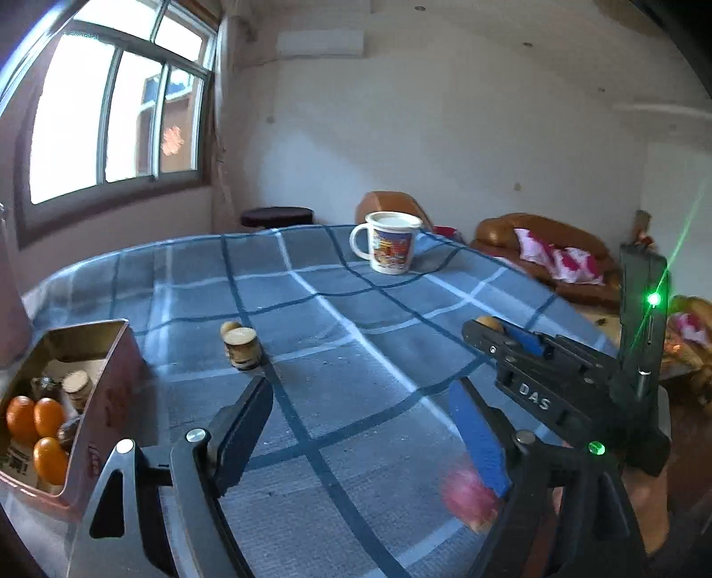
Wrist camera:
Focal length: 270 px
Input: Find the distance between the point at 256,275 and the camera.
Output: The camera is separated from the point at 256,275 by 42.5 cm.
Input: Could you work out the distance between the point at 434,499 and the point at 327,190?
Output: The estimated distance from the point at 327,190 to the point at 434,499 is 261.1 cm.
Input: I want to know how far the point at 470,86 is from the camera.
Output: The point at 470,86 appears at a camera distance of 186.9 cm.
Input: Could you work out the distance between the point at 504,427 and the point at 256,275?
Output: Between the point at 504,427 and the point at 256,275, the distance is 42.1 cm.
